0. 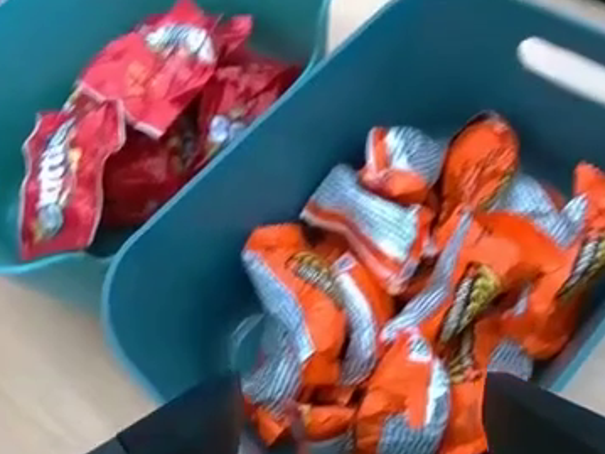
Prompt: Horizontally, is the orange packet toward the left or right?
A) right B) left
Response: A

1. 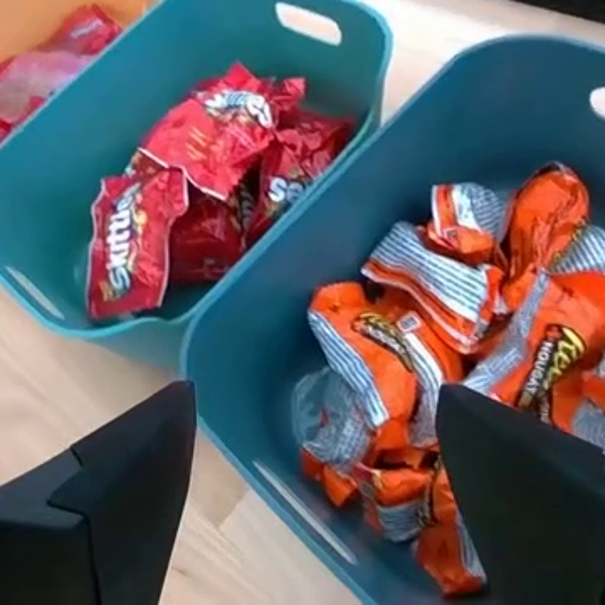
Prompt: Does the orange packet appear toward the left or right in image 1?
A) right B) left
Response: A

